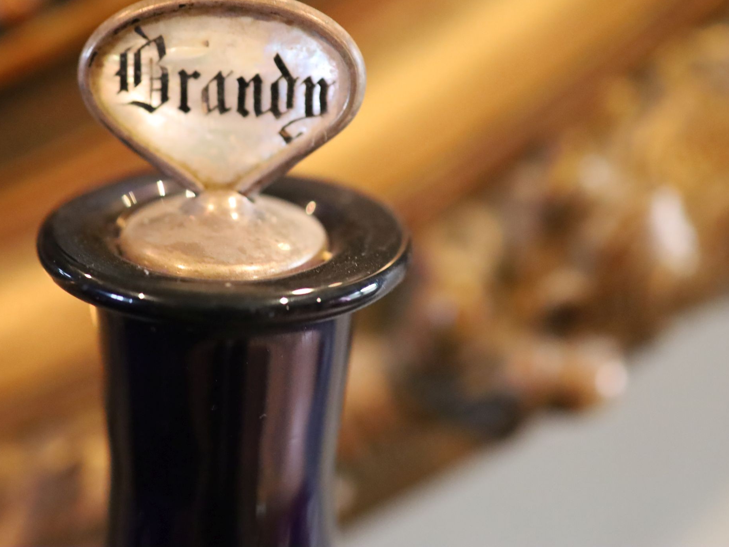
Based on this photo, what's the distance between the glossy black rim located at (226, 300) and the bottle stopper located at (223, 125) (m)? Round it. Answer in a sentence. The estimated distance from the bottle stopper located at (223, 125) to the glossy black rim located at (226, 300) is 0.02 m.
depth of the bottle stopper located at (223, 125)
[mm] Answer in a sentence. From the lens, the bottle stopper located at (223, 125) is about 125 mm away.
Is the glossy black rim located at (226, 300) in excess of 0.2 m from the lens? nope
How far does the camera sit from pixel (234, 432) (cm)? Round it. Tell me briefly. Pixel (234, 432) appears at a camera distance of 13 cm.
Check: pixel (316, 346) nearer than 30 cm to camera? yep
